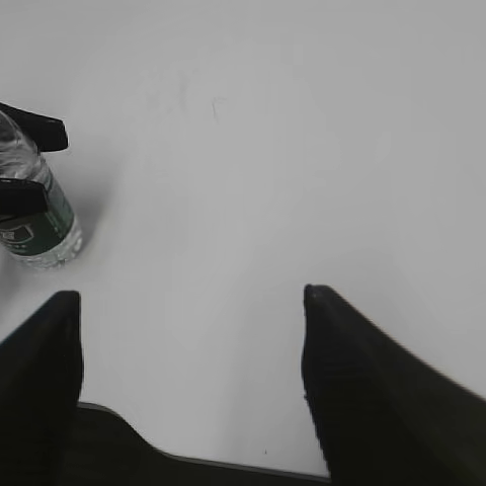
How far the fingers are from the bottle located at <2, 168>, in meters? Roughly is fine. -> I'd put it at 0.25 m.
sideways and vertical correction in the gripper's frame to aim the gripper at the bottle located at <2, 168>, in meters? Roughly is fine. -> Go 0.12 m to the left and 0.03 m down.
